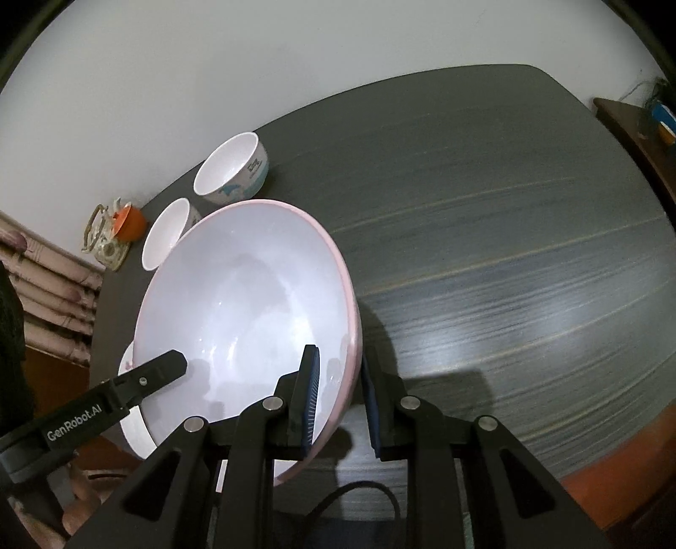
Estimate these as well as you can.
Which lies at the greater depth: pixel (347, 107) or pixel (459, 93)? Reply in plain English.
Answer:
I think pixel (347, 107).
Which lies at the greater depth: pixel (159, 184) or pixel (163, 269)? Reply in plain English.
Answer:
I think pixel (159, 184).
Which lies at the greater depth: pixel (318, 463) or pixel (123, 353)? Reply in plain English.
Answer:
I think pixel (123, 353).
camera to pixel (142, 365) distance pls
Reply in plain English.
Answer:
11.9 cm.
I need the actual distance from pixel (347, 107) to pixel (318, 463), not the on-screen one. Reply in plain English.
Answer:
Best guess: 44.6 cm.
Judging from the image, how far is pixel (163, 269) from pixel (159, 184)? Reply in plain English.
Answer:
Looks like 51.6 cm.
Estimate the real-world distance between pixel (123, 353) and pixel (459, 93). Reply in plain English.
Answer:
They're about 69.3 cm apart.
